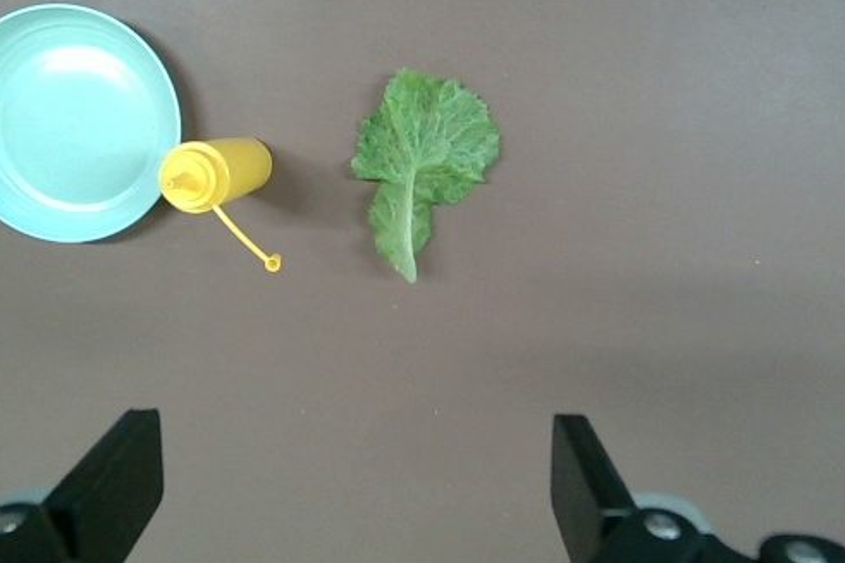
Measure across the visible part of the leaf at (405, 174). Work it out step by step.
Physical size ≈ 14.0 cm
Opposite edges: (371, 226), (465, 87)
Size in pixels = √((465 − 371)² + (226 − 87)²) = 168 px
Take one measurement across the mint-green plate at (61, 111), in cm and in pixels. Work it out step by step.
Physical size ≈ 19.8 cm
Opposite edges: (20, 229), (101, 13)
Size in pixels = √((101 − 20)² + (229 − 13)²) = 231 px
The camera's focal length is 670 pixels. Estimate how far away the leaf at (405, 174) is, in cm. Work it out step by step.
Distance = focal length × physical size / size in pixels = 670 × 14.0 / 168 = 55.8 cm
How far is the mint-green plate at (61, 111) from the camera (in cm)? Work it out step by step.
Distance = focal length × physical size / size in pixels = 670 × 19.8 / 231 = 57.4 cm
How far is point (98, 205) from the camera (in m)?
0.575
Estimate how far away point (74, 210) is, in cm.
57.5
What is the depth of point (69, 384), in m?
0.604
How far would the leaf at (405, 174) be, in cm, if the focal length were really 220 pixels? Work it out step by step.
Distance = focal length × physical size / size in pixels = 220 × 14.0 / 168 = 18.3 cm
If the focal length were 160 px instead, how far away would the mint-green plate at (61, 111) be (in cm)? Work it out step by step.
Distance = focal length × physical size / size in pixels = 160 × 19.8 / 231 = 13.7 cm
